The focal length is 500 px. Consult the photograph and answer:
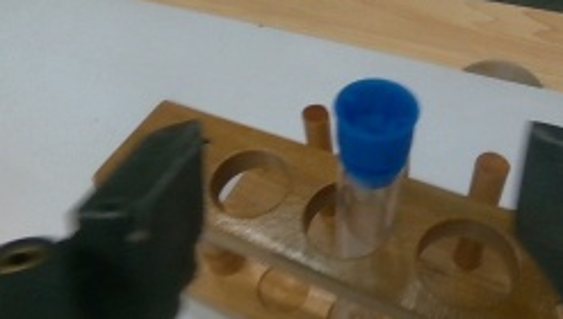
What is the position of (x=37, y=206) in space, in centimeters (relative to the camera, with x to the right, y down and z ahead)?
(-12.3, 2.3, 26.0)

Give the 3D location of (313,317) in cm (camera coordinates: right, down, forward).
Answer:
(1.2, 5.7, 18.4)

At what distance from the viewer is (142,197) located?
71mm

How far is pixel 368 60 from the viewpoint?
0.940 ft

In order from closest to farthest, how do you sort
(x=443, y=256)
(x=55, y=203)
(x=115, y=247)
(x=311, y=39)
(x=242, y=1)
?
(x=115, y=247)
(x=443, y=256)
(x=55, y=203)
(x=311, y=39)
(x=242, y=1)

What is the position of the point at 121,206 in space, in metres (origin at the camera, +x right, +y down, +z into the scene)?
(-0.021, 0.006, 0.069)

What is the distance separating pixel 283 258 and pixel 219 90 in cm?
18.4

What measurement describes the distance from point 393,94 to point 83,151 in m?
0.226

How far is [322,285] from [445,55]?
0.752 feet

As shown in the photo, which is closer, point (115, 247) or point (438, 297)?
point (115, 247)

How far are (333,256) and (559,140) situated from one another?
0.193 ft

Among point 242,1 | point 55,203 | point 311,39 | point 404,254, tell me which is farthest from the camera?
point 242,1

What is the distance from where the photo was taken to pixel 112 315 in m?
0.072

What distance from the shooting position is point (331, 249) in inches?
4.96

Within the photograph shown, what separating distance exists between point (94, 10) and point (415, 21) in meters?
0.235

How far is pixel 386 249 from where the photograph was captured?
118 mm

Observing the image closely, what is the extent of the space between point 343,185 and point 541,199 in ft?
0.135

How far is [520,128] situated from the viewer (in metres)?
0.238

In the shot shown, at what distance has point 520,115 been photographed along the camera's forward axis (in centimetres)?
24.3

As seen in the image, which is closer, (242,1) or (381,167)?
(381,167)

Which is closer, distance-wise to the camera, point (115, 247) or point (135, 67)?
point (115, 247)

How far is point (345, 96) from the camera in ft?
0.314

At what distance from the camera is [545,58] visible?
0.958ft
